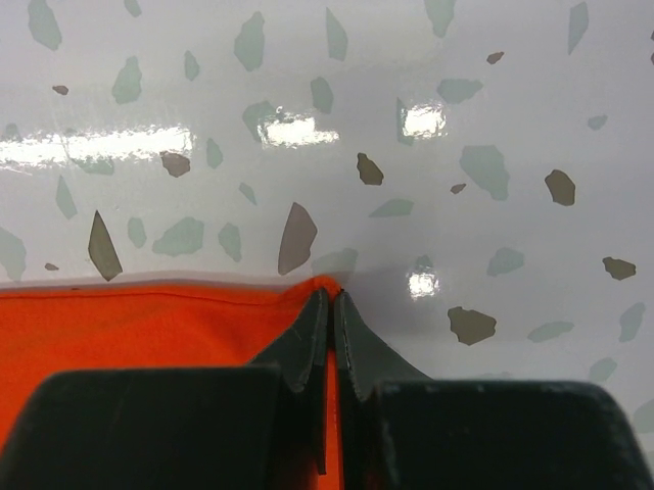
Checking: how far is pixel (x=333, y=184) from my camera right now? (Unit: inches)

about 5.5 inches

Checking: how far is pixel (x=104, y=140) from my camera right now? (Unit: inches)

about 5.5 inches

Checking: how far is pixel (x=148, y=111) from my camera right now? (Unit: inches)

about 5.4 inches

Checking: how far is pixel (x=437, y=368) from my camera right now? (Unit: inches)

about 6.3 inches

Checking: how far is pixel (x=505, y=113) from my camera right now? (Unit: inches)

about 5.1 inches

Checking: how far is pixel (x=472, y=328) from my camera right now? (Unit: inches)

about 6.1 inches

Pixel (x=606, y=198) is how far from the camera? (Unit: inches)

about 5.4 inches

